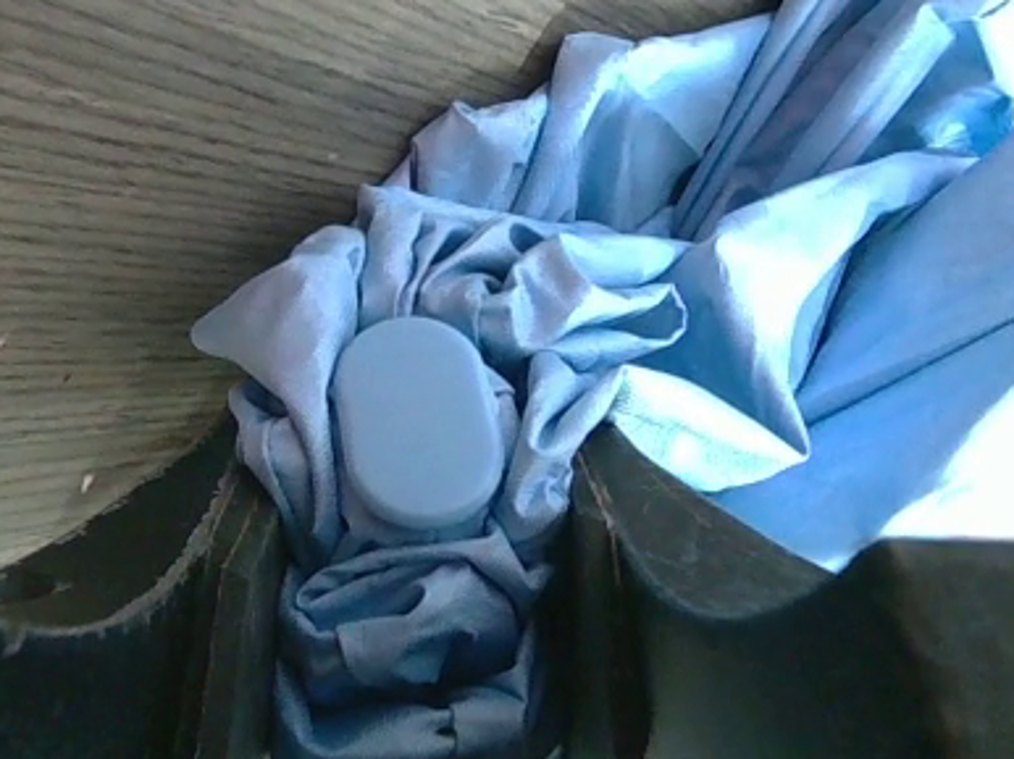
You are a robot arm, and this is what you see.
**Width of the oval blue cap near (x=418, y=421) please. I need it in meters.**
0.016

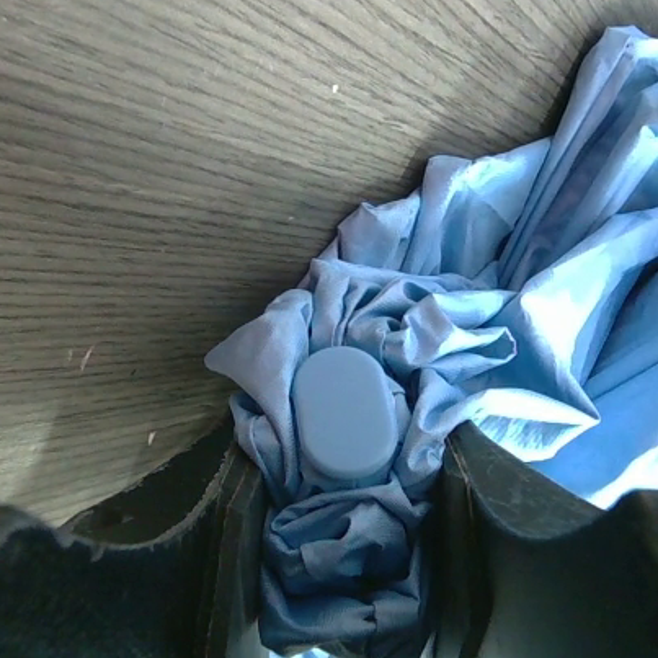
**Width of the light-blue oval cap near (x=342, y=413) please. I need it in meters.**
0.016

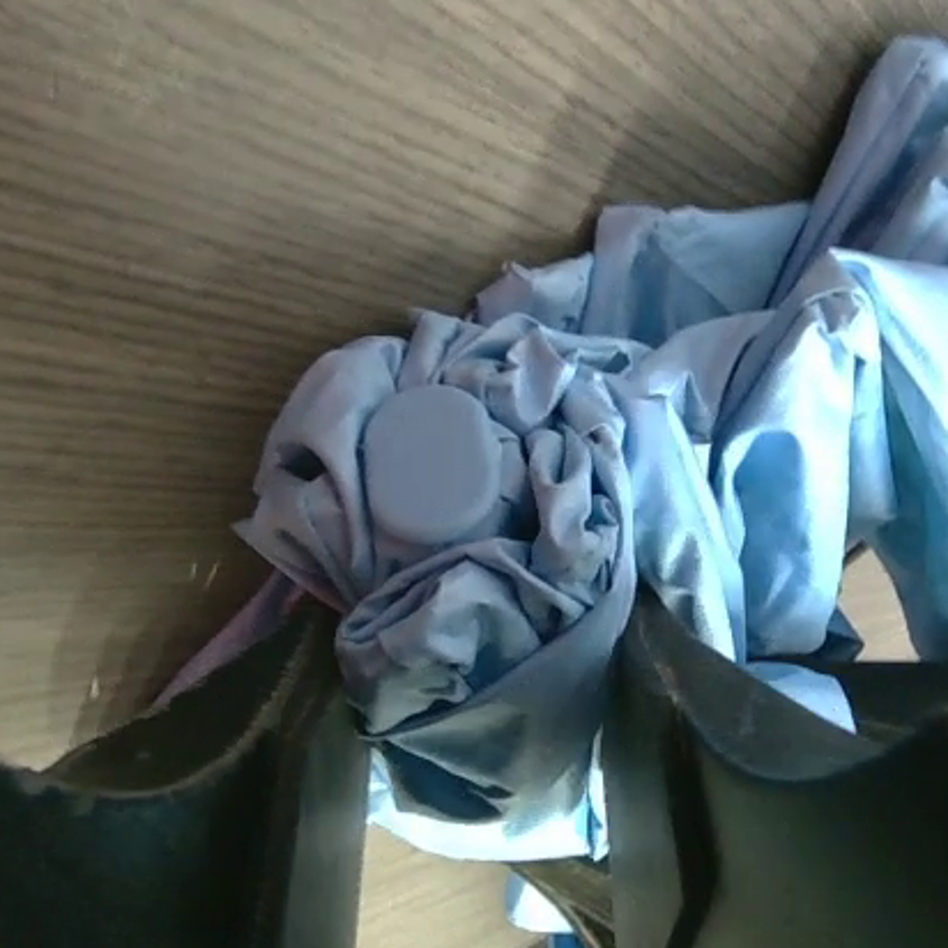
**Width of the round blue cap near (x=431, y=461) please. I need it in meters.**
0.017

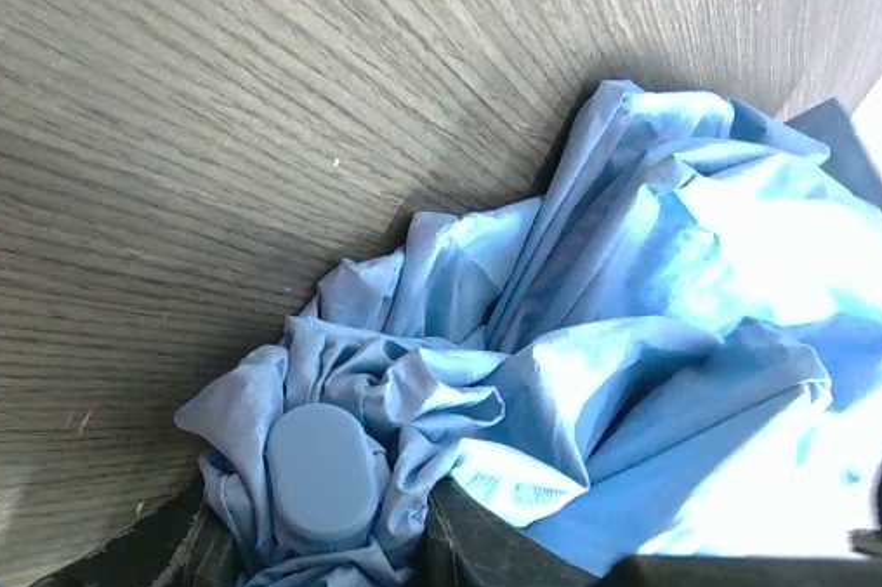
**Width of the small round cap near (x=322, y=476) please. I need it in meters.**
0.016

